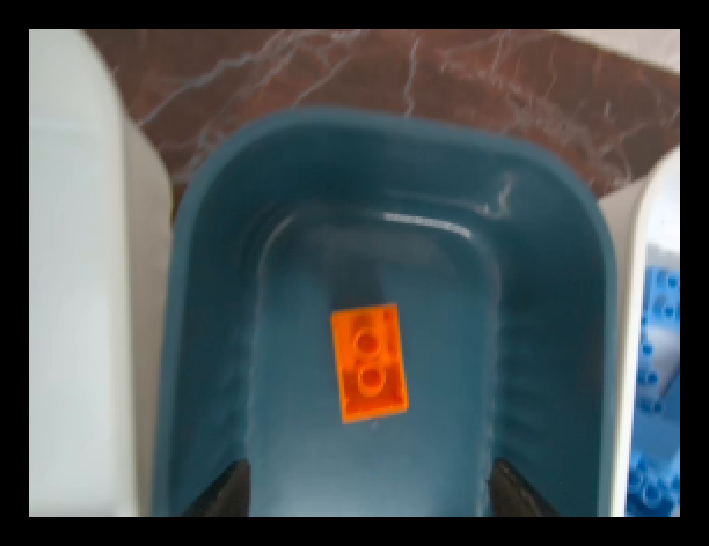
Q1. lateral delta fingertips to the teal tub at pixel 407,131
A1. Right 1.5 cm.

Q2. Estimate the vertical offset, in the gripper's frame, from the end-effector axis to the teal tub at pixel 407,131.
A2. Up 8.9 cm.

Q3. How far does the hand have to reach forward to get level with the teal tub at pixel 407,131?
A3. Approximately 6.1 cm.

